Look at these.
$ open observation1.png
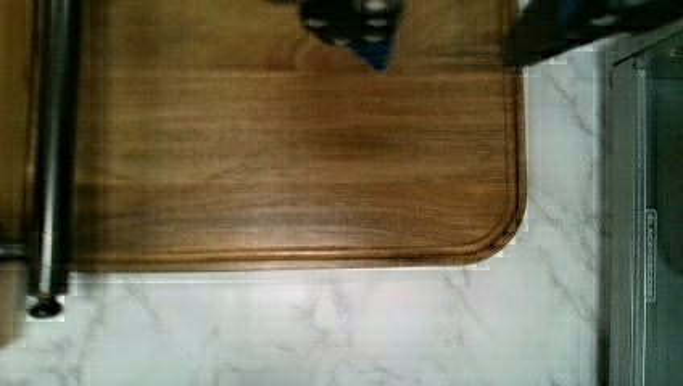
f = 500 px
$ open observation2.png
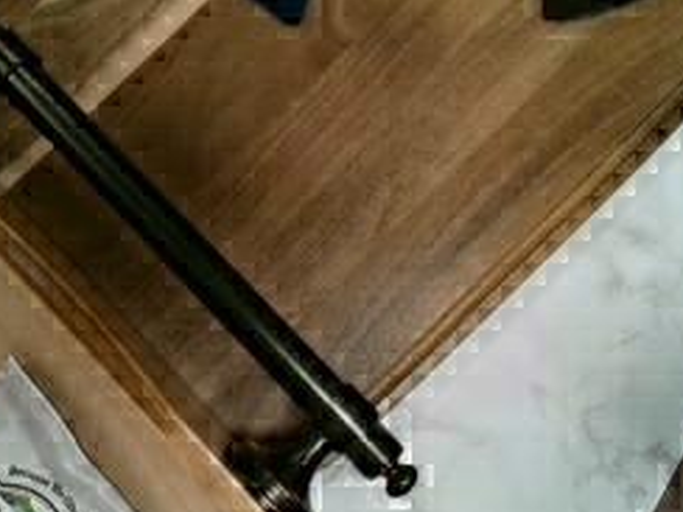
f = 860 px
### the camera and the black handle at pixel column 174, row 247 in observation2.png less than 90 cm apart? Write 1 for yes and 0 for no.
1

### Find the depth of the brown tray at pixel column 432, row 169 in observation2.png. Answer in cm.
I'd estimate 45.9 cm.

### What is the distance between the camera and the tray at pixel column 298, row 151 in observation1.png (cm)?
37.5 cm from the camera.

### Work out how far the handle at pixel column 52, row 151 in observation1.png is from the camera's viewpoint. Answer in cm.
The handle at pixel column 52, row 151 in observation1.png sits about 29.0 cm away.

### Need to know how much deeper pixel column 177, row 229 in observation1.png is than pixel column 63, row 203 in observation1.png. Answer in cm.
The gap is 6.9 cm.

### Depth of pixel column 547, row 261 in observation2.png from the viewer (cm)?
Estimated at 46.8 cm.

